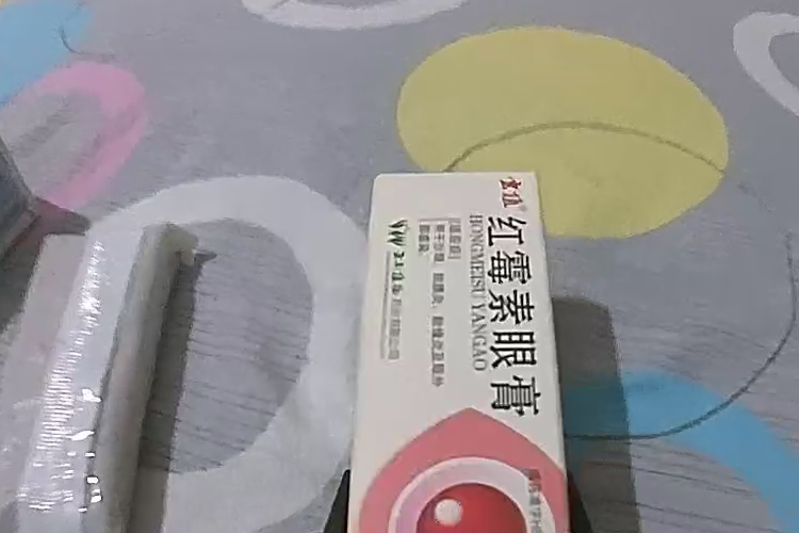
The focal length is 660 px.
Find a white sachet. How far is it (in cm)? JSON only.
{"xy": [77, 438], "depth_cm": 12.2}
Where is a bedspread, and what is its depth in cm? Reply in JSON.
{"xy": [781, 311], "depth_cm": 16.7}
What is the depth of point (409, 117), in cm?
20.1
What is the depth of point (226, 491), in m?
0.132
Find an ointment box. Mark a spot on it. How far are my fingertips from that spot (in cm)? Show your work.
Where the fingertips would meet: at (465, 515), depth ≈ 12.9 cm
Ointment box: at (461, 418), depth ≈ 10.0 cm
Forward = object depth − fingertip depth = 10.0 − 12.9 = -2.9 cm
Right of the fingertips ≈ -0.1 cm
Down from the fingertips ≈ -2.4 cm
Distance = √(forward² + right² + down²) = √((-2.9)² + (-0.1)² + (-2.4)²) = 3.8 cm
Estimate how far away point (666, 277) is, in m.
0.170
